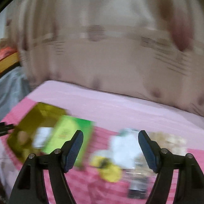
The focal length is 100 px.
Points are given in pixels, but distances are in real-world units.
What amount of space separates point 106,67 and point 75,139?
357 mm

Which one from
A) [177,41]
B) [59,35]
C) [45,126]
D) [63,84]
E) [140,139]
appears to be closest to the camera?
[140,139]

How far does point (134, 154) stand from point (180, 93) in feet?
1.074

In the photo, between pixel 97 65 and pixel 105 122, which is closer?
pixel 105 122

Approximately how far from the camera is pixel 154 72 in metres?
0.322

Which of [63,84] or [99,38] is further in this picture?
[63,84]

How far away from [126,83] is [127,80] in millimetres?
17

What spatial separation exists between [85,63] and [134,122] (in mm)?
323

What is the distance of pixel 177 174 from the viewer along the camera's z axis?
14.6 cm

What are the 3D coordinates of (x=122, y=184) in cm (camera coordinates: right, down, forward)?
(4.2, 19.2, 16.2)

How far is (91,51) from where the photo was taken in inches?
14.58

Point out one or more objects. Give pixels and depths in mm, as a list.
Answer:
- tin [32,119]: 321 mm

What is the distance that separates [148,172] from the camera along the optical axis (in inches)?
6.15

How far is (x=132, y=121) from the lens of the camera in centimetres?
32.0

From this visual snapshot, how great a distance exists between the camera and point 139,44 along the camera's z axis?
29.5cm

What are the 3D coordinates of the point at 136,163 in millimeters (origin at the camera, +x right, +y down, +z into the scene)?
(67, 123, 157)

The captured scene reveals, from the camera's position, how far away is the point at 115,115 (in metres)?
0.346

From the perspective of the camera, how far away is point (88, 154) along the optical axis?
0.232 meters
